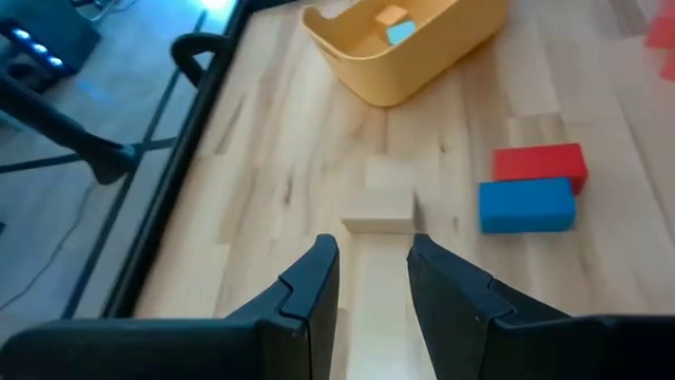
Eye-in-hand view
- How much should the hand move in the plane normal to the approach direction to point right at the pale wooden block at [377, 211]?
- 1.8 centimeters right, 5.2 centimeters down
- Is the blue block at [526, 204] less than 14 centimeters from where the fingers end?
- No
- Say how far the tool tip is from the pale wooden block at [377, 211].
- 16.6 centimeters
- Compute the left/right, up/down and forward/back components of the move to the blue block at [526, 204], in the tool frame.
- 12.1 centimeters right, 3.3 centimeters down, 12.7 centimeters forward
